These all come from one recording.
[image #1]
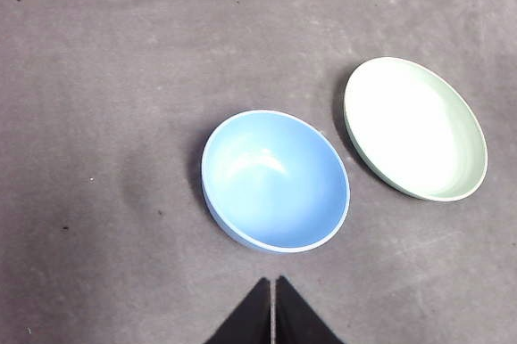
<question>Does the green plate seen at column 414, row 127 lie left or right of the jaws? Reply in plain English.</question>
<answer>Measured against the claw, the green plate seen at column 414, row 127 lies right.</answer>
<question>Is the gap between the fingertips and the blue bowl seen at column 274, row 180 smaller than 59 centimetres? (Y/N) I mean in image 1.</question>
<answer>Y</answer>
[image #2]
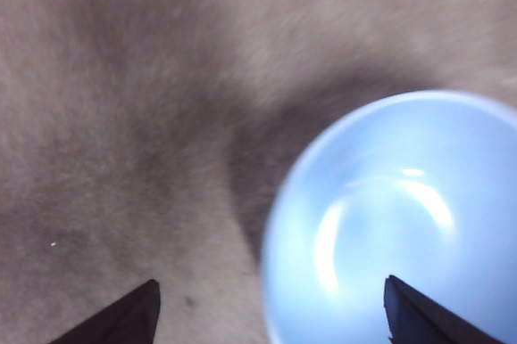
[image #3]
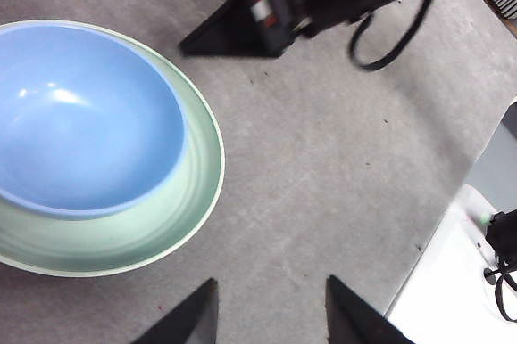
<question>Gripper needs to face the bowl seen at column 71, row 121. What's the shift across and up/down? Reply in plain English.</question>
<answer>Before approaching the bowl seen at column 71, row 121, the arm must first move 14.2 centimetres left and 1.8 centimetres up.</answer>
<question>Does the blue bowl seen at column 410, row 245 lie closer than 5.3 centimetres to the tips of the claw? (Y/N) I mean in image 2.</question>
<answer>N</answer>
